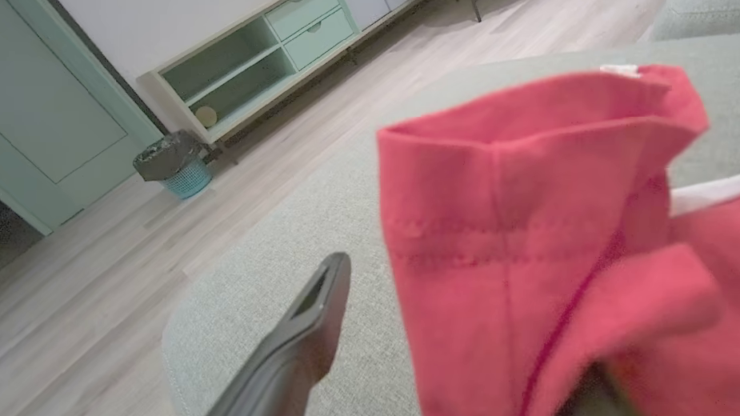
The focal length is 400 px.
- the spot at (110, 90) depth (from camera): 271 centimeters
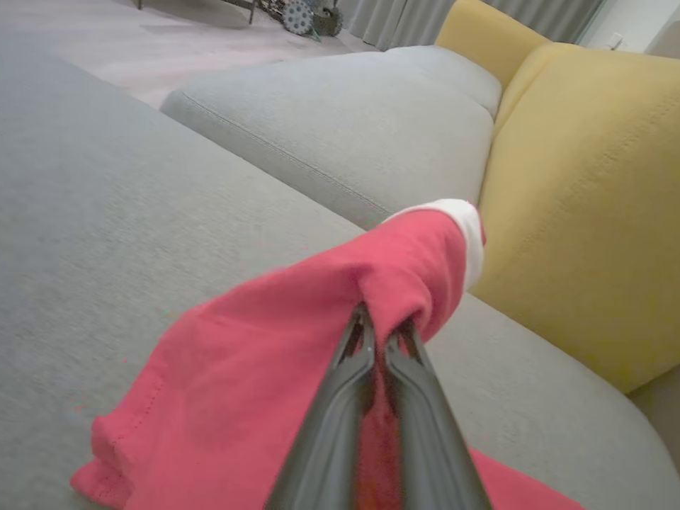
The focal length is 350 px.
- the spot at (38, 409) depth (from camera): 17 centimeters
